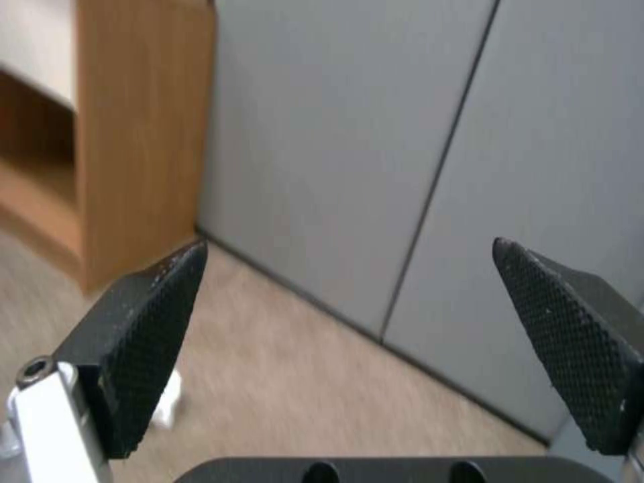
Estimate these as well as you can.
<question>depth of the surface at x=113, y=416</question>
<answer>6.9 centimetres, roughly.</answer>
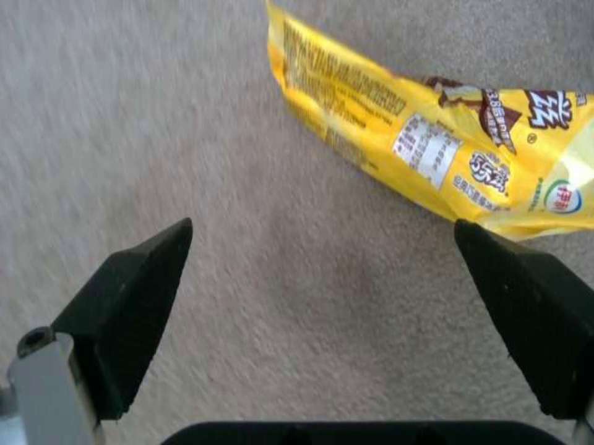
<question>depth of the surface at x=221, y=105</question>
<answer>21.2 centimetres, roughly.</answer>
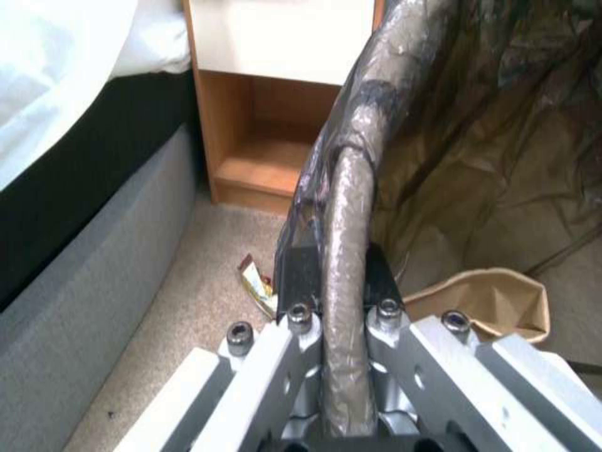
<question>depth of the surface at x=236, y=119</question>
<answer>85.6 centimetres, roughly.</answer>
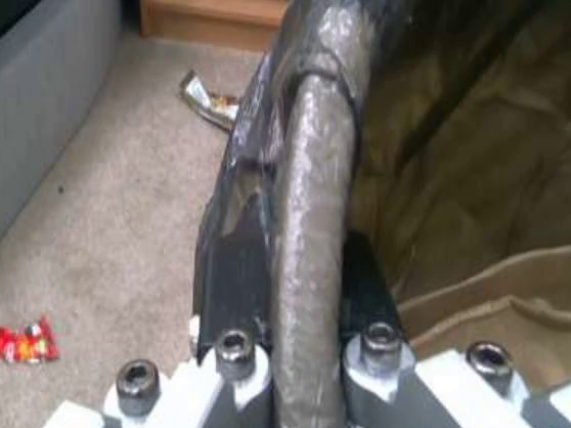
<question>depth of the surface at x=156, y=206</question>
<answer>80.6 centimetres, roughly.</answer>
